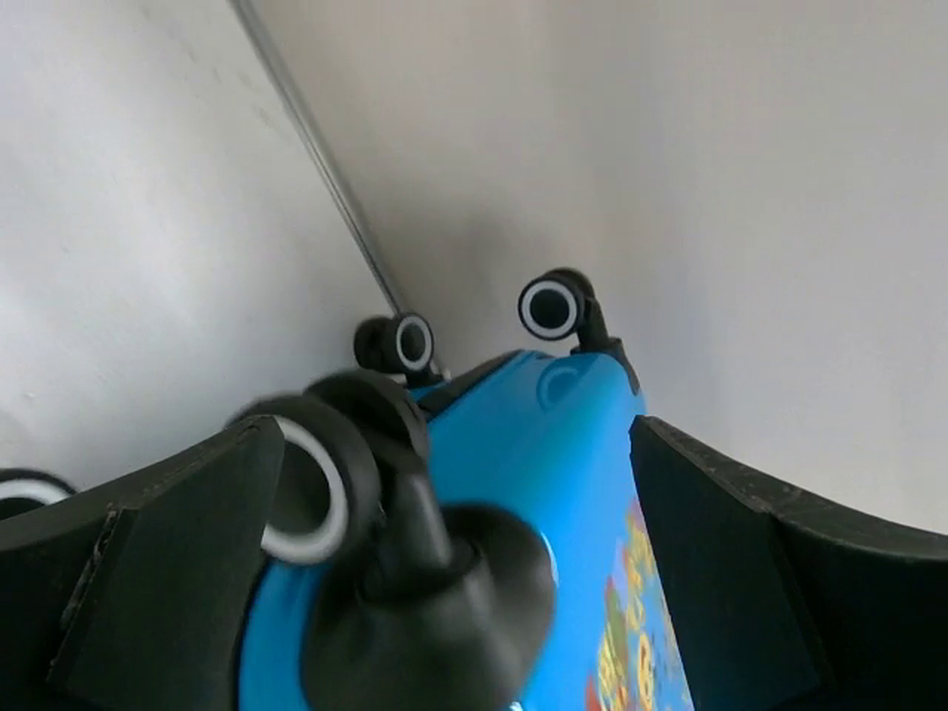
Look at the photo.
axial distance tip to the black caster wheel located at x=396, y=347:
8.7 inches.
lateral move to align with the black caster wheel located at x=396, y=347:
2.3 inches left.
